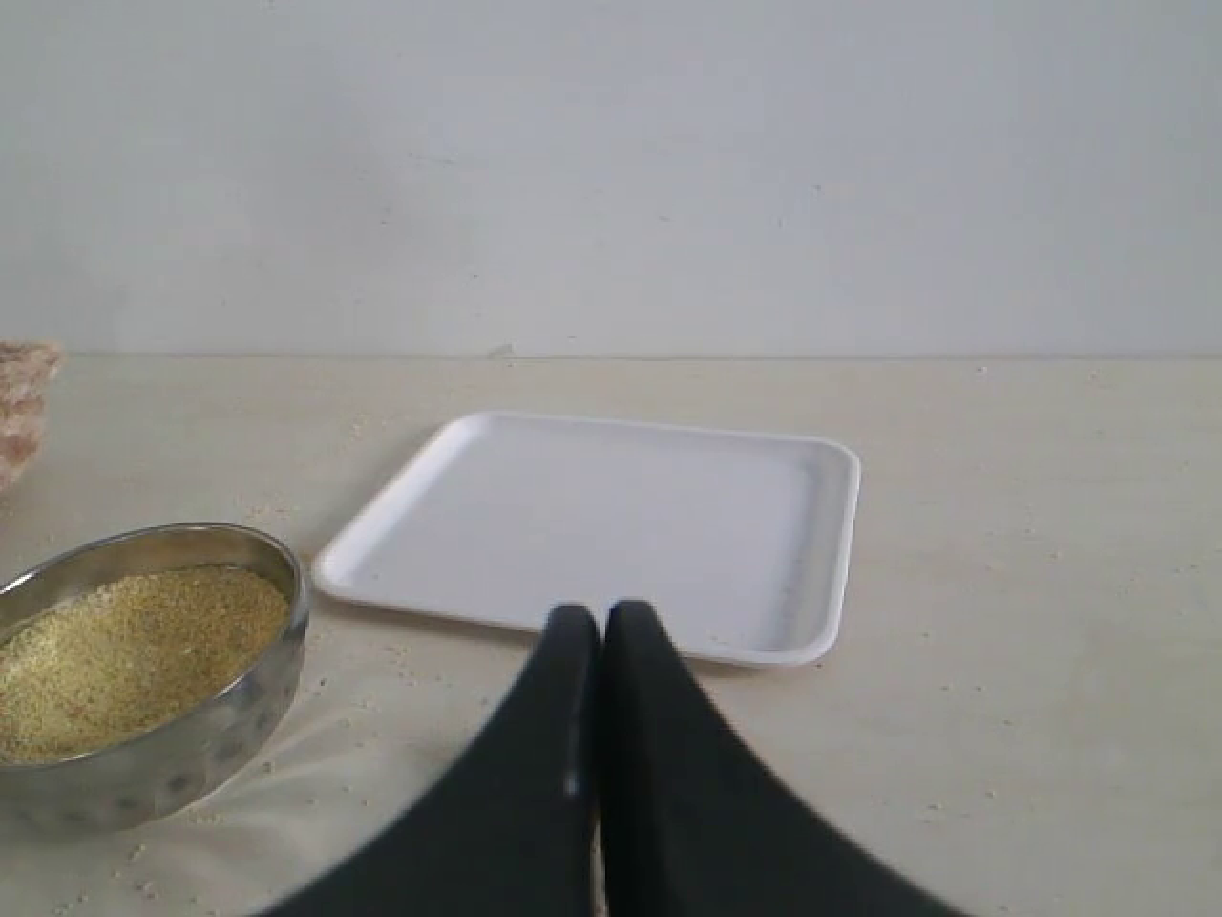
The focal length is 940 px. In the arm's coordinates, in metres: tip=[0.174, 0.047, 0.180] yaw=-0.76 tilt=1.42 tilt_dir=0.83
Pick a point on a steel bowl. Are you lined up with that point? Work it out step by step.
Steel bowl: pixel (125, 784)
Going straight down, the gripper lands: below the picture
Gap right in the picture ≈ -0.174 m
Gap up in the picture ≈ 0.128 m
Picture right, in the arm's axes = (cos(yaw), sin(yaw)) = (cos(-0.76), sin(-0.76)) = (0.725, -0.689)
Picture up, in the arm's axes = (-sin(yaw), cos(yaw)) = (0.689, 0.725)
Move = gap right * picture right + gap up * picture up = -0.174 * (0.725, -0.689) + 0.128 * (0.689, 0.725) = (-0.038, 0.213) m
Target = tip + move = (0.174, 0.047) + (-0.038, 0.213) = (0.136, 0.260) m
Distance to move = sqrt((-0.038)^2 + 0.213^2) = 0.216 m
Lined up (within 0.02 m)? 0.216 >= 0.02, so no
